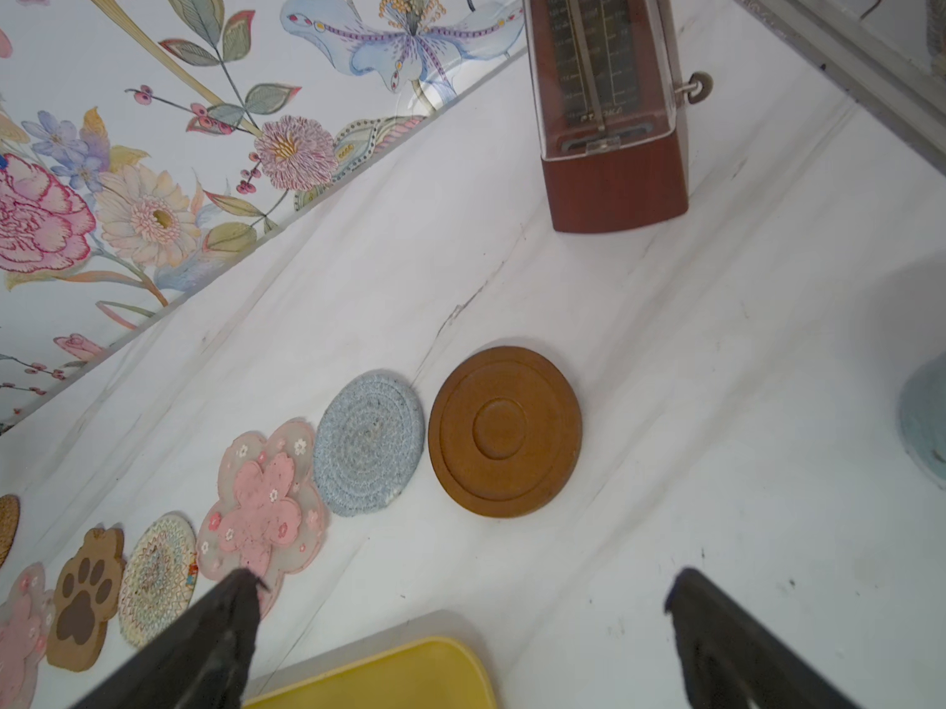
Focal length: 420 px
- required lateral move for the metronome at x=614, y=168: right
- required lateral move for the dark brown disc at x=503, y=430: right
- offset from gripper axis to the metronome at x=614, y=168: right by 10.1 cm and up by 6.7 cm
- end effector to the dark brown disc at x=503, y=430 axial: 17.1 cm
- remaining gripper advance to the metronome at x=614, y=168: 22.0 cm
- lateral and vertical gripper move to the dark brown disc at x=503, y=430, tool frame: right by 3.3 cm and down by 8.4 cm
